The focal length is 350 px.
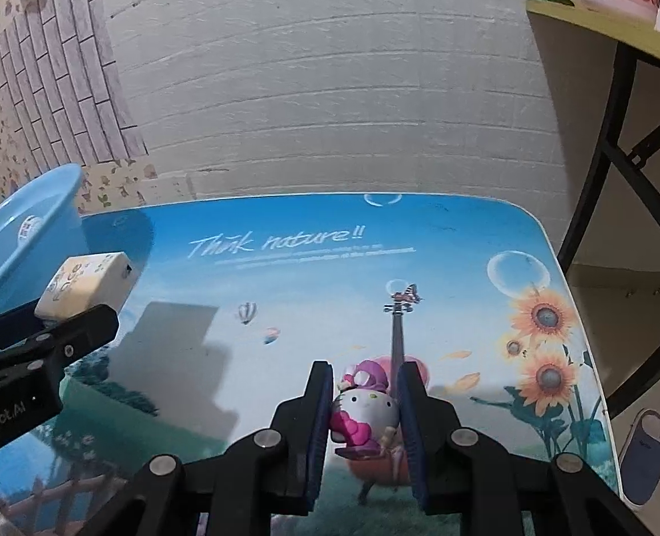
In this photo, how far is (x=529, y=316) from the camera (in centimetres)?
20.0

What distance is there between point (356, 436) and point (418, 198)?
252mm

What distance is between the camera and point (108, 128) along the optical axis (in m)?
0.781

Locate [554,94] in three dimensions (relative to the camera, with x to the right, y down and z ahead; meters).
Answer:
(0.438, -0.356, 0.529)

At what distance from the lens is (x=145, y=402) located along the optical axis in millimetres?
189

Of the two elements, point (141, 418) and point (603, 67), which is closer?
point (141, 418)

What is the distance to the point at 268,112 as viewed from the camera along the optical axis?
0.702 metres

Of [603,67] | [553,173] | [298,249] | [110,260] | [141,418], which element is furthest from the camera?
[553,173]

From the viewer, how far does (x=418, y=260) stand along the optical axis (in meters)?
0.251

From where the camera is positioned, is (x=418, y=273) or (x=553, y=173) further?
(x=553, y=173)

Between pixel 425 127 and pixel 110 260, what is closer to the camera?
pixel 110 260

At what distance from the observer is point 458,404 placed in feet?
0.545

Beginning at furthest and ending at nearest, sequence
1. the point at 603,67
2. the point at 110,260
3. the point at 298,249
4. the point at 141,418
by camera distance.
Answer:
the point at 603,67, the point at 298,249, the point at 141,418, the point at 110,260

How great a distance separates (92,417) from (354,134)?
2.250 ft

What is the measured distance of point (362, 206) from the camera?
0.310 m

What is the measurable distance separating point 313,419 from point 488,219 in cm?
25.0

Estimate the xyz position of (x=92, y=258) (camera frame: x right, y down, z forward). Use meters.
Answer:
(-0.137, -0.007, 0.167)

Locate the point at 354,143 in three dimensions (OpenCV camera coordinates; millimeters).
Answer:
(49, -269, 722)

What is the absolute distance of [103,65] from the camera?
641 mm

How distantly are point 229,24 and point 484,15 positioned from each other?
1.614 feet

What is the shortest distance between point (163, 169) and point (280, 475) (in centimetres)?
96.0

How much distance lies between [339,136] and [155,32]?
1.652 ft

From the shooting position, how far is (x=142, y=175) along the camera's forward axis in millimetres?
884
